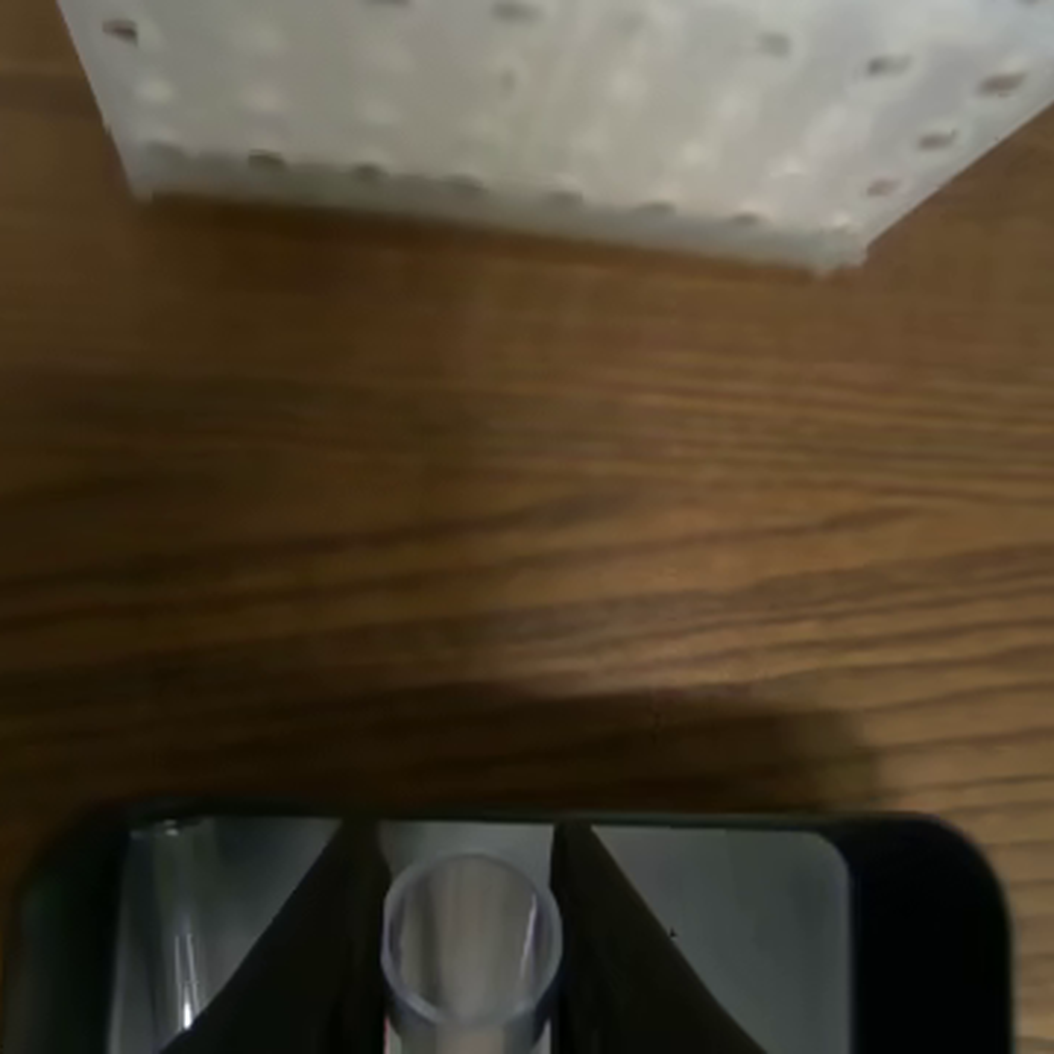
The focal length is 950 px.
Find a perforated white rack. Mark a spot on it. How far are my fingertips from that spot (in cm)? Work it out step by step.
Where the fingertips would meet: pixel (465, 880), depth: about 9.6 cm
Perforated white rack: pixel (712, 127), depth: about 20.4 cm
Forward = object depth - fingertip depth = 20.4 - 9.6 = 10.8 cm
Right of the fingertips: about 5.4 cm
Down from the fingertips: about -12.3 cm
Total distance = sqrt(forward^2 + right^2 + down^2) = sqrt(10.8^2 + 5.4^2 + (-12.3)^2) = 17.2 cm
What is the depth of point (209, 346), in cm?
22.5
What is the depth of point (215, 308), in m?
0.226
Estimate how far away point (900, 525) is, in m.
0.243
